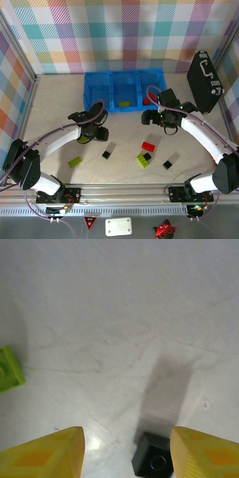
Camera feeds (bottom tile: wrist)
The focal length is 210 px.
<question>According to the camera on the gripper, do we move up or down to point at the black cube near (153, 462)? Answer in a sentence.</question>
<answer>Nudge it down.</answer>
<question>Tell me the sideways offset of the black cube near (153, 462) relative to the end effector. [m] Tell me briefly.</question>
<answer>Best guess: 0.022 m right.</answer>
<question>Please tell me the depth of the black cube near (153, 462) as seen from the camera. [m] Tell me briefly.</question>
<answer>About 0.168 m.</answer>
